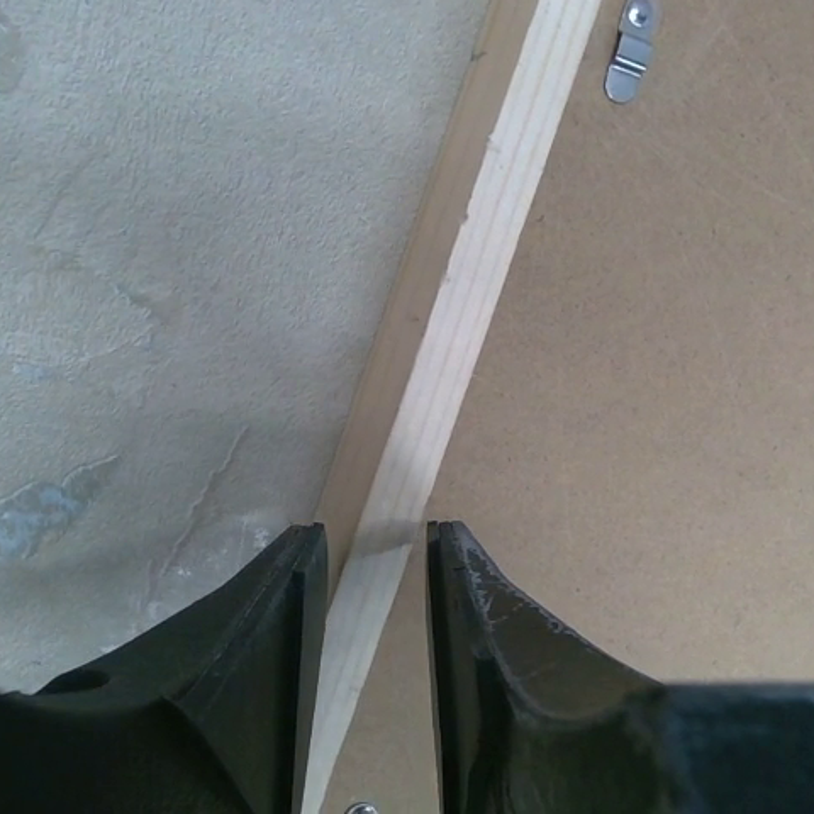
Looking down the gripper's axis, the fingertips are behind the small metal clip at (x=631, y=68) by 0.092m.
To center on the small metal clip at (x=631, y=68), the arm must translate right.
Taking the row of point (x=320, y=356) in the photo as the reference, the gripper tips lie below it.
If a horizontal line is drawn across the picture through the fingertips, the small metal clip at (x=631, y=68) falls above it.
